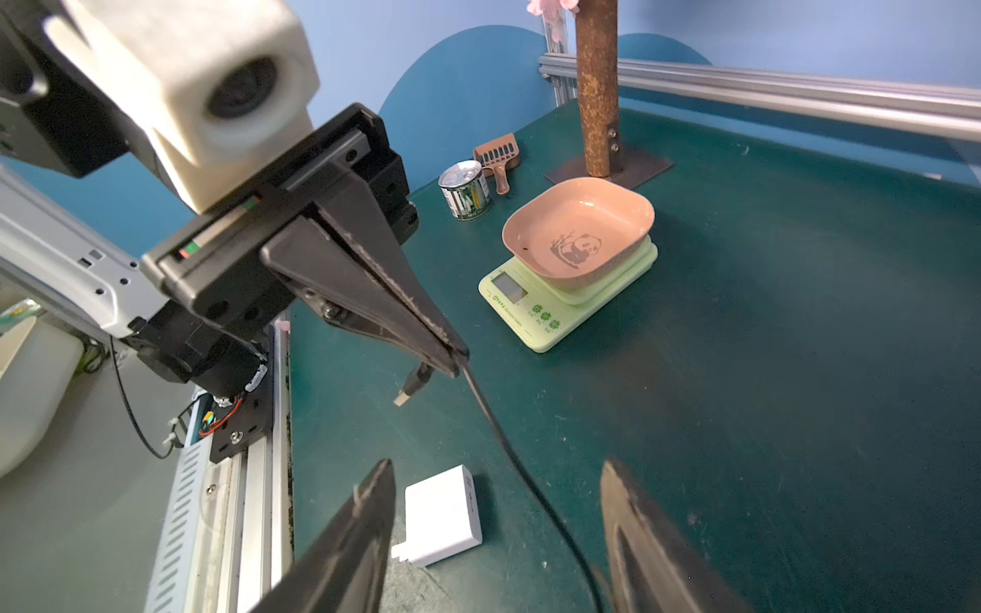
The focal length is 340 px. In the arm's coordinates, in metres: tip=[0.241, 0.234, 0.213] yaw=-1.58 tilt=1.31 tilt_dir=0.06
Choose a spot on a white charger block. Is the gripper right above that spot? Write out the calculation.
White charger block: at (441, 499)
Going straight down, the gripper lands at: (576, 611)
Offset right in the picture: about -0.094 m
Offset up in the picture: about 0.064 m
Picture right, in the arm's axes = (cos(yaw), sin(yaw)) = (cos(-1.58), sin(-1.58)) = (-0.009, -1.000)
Picture up, in the arm's axes = (-sin(yaw), cos(yaw)) = (1.000, -0.009)
Move = offset right * picture right + offset up * picture up = -0.094 * (-0.009, -1.000) + 0.064 * (1.000, -0.009) = (0.065, 0.093) m
New position = tip + move = (0.241, 0.234) + (0.065, 0.093) = (0.306, 0.327) m
Length of the move = sqrt(0.065^2 + 0.093^2) = 0.113 m
Lined up (within 0.02 m)? 0.113 >= 0.02, so no
